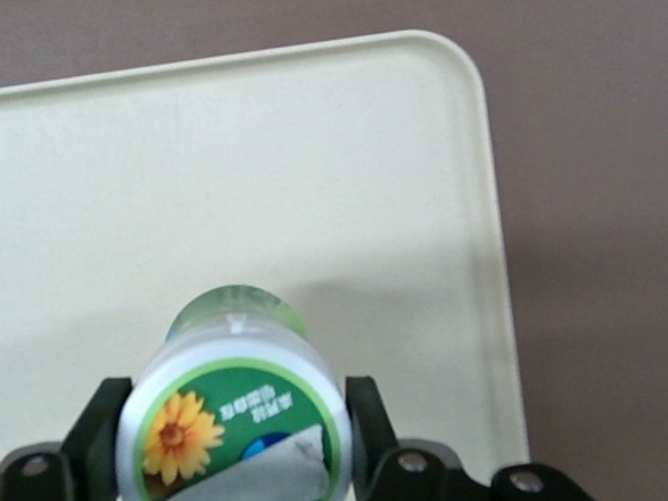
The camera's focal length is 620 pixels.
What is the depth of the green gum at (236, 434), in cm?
13.7
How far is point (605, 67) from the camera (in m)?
0.311
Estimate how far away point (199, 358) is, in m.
0.136
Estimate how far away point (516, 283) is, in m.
0.315
